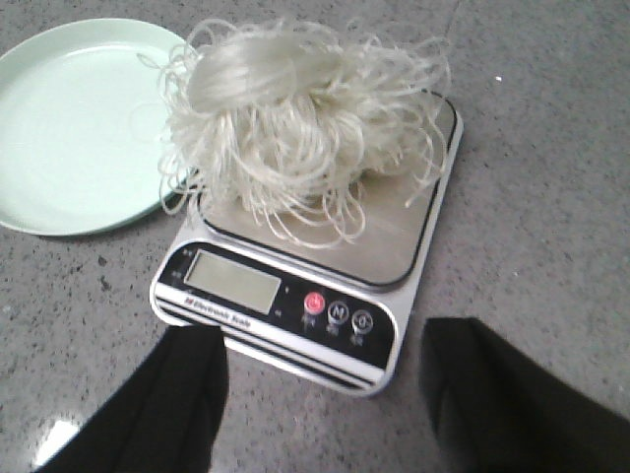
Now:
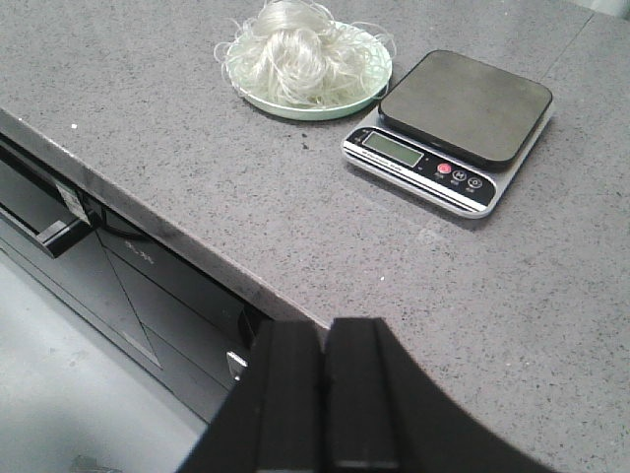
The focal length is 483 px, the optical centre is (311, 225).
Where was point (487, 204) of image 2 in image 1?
[385, 365]
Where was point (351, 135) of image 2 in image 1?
[166, 267]
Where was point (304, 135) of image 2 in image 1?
[102, 260]
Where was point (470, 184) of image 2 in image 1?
[355, 328]
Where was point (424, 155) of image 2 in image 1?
[282, 281]
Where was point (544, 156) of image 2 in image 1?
[458, 207]
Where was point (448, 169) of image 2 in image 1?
[320, 304]
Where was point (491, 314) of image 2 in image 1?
out of view
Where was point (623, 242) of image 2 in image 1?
[582, 350]
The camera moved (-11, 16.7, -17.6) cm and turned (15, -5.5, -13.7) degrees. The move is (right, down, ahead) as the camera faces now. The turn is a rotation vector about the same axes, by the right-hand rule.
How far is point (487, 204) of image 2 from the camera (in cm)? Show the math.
In image 1: (385, 365)
Lens distortion: small
With the camera's turn undone = (385, 365) rotated by (-15, 5.5, 13.7) degrees = (388, 543)
Shift in y = 543 - 204 = 339 px
Pixels from centre = 543 - 225 = 318 px
Depth = (focal length * move down - pixels from centre * move ahead) / shift = (483 * 16.7 - 318 * (-17.6)) / 339 = (8066.1 - (-5596.8)) / 339 = 13662.9 / 339 = 40.3 cm
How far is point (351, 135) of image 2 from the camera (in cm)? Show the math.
In image 1: (166, 267)
Lens distortion: small
With the camera's turn undone = (166, 267) rotated by (-15, 5.5, 13.7) degrees = (188, 365)
Shift in y = 365 - 135 = 230 px
Pixels from centre = 365 - 225 = 140 px
Depth = (focal length * move down - pixels from centre * move ahead) / shift = (483 * 16.7 - 140 * (-17.6)) / 230 = (8066.1 - (-2464)) / 230 = 10530.1 / 230 = 45.8 cm
